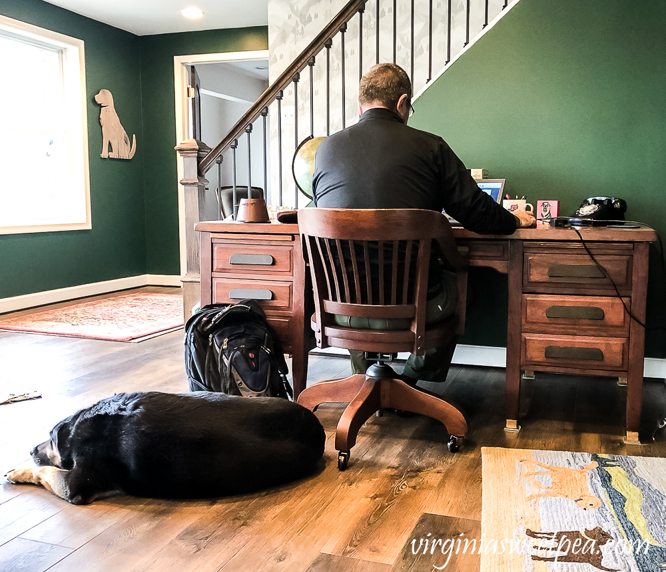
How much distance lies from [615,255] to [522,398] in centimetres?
86

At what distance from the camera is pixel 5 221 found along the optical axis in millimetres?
5301

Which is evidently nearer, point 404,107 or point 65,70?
point 404,107

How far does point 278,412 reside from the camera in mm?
1834

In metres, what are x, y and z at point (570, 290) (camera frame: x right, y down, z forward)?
(0.83, 0.02, 2.29)

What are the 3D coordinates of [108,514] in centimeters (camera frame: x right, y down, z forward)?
(-59, 60, 172)

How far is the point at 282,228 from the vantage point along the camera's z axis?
2.56 m

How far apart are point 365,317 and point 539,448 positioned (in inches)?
29.3

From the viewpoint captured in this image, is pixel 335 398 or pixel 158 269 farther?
pixel 158 269

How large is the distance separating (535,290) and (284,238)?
38.0 inches

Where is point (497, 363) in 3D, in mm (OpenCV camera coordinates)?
(829, 392, 3312)

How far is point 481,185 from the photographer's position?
3.04m

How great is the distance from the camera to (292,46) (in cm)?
396

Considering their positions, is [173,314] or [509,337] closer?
[509,337]

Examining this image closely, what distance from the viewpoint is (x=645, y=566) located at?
4.67ft

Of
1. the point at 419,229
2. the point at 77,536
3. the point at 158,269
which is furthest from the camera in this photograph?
the point at 158,269

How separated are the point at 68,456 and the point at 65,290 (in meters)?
4.28

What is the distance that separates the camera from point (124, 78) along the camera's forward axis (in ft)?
21.1

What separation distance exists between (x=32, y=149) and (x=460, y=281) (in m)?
4.55

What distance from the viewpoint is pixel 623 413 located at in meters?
2.60

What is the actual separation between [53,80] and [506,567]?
5679 mm

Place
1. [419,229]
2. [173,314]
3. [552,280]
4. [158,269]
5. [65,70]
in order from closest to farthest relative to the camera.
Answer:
[419,229]
[552,280]
[173,314]
[65,70]
[158,269]

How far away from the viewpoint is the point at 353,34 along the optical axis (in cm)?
378
